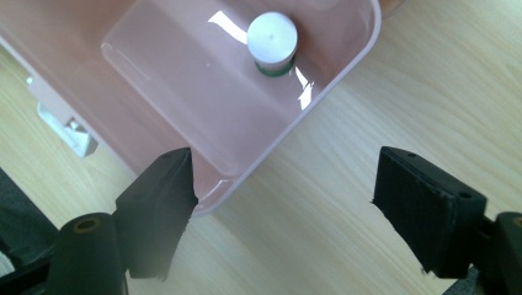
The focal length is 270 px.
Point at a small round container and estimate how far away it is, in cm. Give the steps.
Pixel: (272, 31)
Edges: (248, 44), (296, 44)
Span in the image = 296 - 248 = 48 px
Physical span ≈ 3.8 cm
Depth = focal length · physical span / span in the image = 270 · 3.8 / 48 = 21.4 cm
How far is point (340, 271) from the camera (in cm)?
26.3
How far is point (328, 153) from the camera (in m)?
0.263
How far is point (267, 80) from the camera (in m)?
0.266
